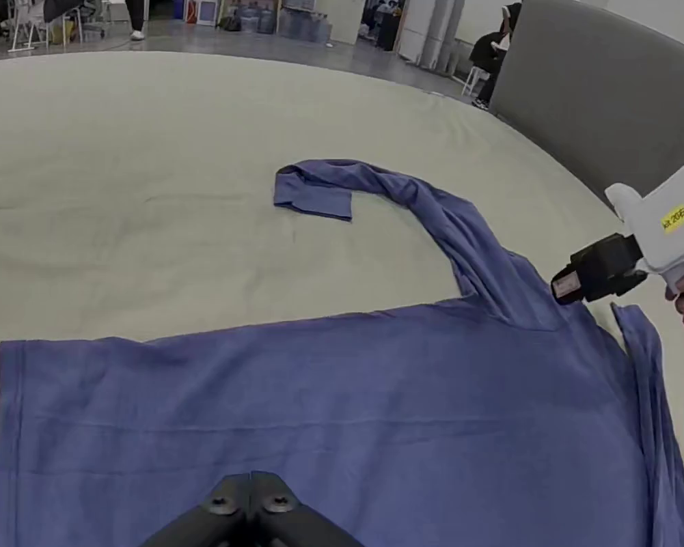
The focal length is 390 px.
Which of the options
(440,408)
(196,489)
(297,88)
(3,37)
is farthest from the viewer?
(3,37)

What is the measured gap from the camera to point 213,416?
0.699 feet

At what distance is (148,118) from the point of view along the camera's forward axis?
1.741 ft

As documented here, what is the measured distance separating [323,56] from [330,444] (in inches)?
210.68

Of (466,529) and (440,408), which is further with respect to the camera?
(440,408)

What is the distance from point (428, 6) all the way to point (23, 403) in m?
7.20

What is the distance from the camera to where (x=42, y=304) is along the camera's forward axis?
0.23 meters

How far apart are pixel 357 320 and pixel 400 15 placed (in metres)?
8.01

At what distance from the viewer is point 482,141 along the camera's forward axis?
92.0cm

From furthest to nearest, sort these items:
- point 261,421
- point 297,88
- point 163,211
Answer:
point 297,88
point 163,211
point 261,421

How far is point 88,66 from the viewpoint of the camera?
0.74m

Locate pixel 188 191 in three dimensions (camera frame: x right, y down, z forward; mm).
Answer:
(-162, -92, 393)

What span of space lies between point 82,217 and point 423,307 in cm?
33.5

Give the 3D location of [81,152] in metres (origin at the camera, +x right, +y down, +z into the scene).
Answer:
(-0.324, -0.167, 0.409)

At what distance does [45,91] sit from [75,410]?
2.438 feet

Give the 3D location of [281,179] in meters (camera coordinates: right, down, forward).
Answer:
(-0.068, -0.111, 0.444)

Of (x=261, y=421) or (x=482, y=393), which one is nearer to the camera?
(x=261, y=421)

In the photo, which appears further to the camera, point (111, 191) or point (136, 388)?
point (111, 191)

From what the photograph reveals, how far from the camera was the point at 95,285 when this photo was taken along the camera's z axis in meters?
0.26

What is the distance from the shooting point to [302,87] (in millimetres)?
860

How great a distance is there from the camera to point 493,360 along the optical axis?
0.33 metres

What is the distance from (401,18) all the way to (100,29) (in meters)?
5.18

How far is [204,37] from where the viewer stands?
13.998 feet
